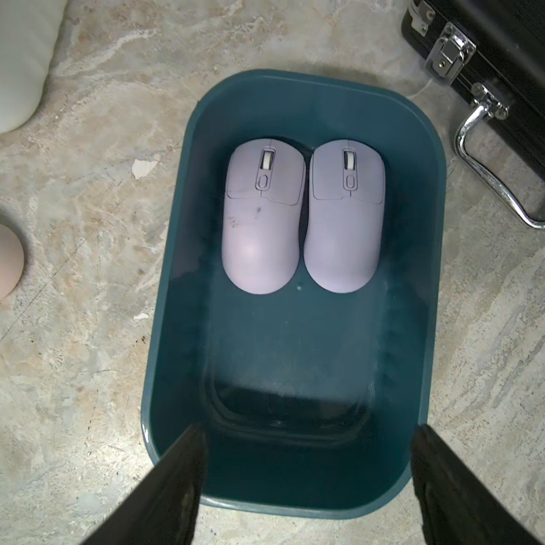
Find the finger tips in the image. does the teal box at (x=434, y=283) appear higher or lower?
higher
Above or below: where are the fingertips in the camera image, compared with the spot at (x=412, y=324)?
below
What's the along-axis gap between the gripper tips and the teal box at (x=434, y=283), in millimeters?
106
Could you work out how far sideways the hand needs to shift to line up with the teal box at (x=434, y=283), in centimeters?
8.2 right
